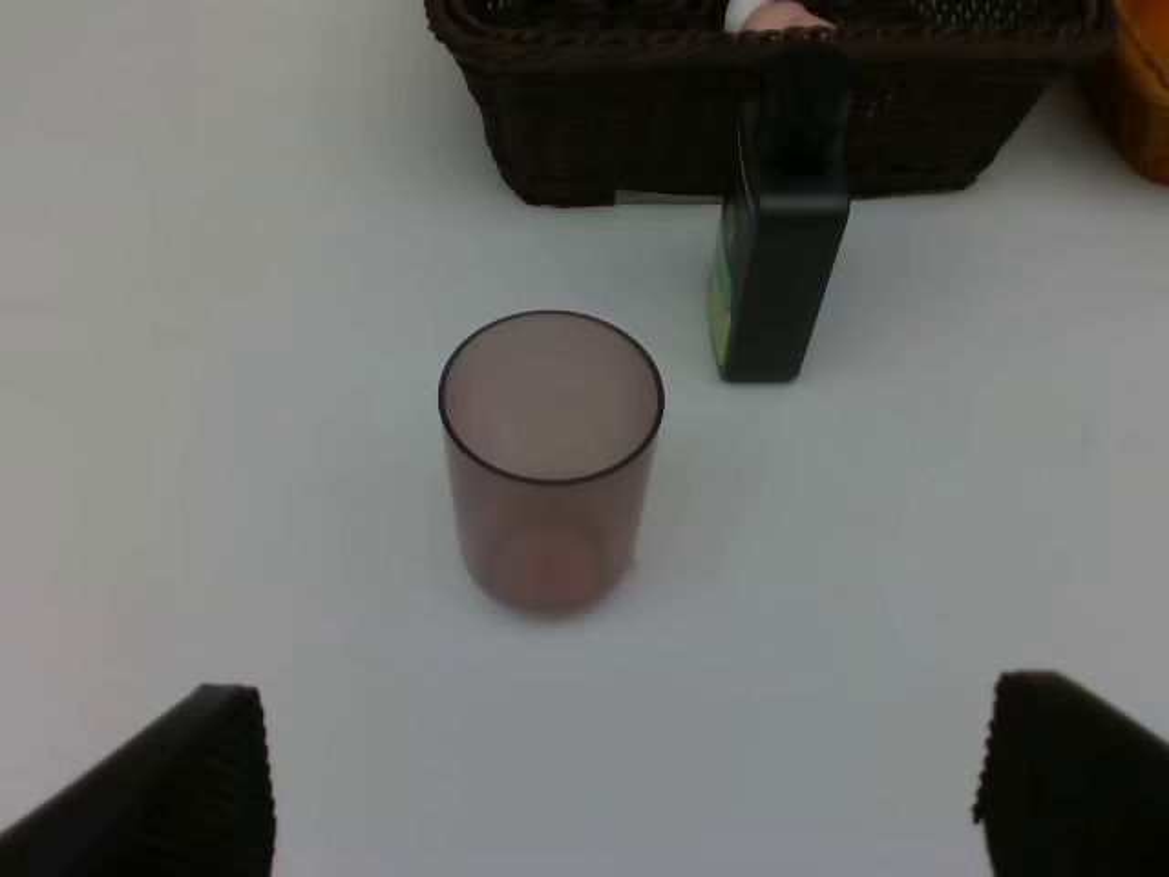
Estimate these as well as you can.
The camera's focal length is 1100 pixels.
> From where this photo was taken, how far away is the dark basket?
48.1 cm
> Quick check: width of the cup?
6.6 cm
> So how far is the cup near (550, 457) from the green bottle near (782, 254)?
11.3 cm
